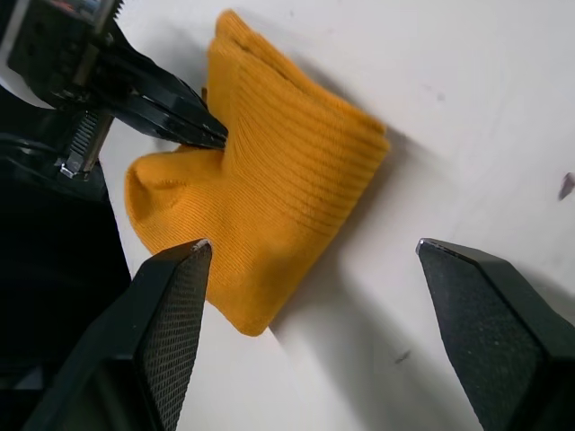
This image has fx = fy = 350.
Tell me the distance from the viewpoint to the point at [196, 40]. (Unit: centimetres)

22.6 centimetres.

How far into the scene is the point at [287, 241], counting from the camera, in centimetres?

11.5 centimetres.

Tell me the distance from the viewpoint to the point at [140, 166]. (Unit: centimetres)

15.6 centimetres.

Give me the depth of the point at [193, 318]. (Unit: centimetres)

8.9 centimetres.

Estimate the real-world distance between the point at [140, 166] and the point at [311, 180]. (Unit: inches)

3.5 inches.

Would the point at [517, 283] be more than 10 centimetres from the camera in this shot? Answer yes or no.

No.

